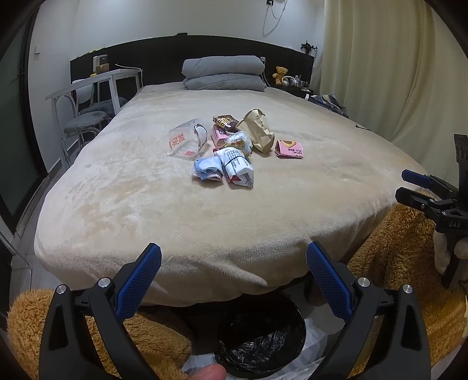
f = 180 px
[request] Distance of the dark snack bag at (225,122) relative to the pink packet at (290,148)?
(A) 155mm (B) 109mm (C) 309mm (D) 219mm
[reply] (A)
[request] What's the range from the camera to the black liner at (260,339)?
(A) 867mm (B) 429mm
[reply] (B)
[request] Is the width of the blue-white wrapper at (206,171) above 20mm?
(A) No (B) Yes
[reply] (B)
[request] Between the bed at (146,205) and the dark snack bag at (225,122), which is further from where the shot was taken?
(A) the dark snack bag (B) the bed
[reply] (A)
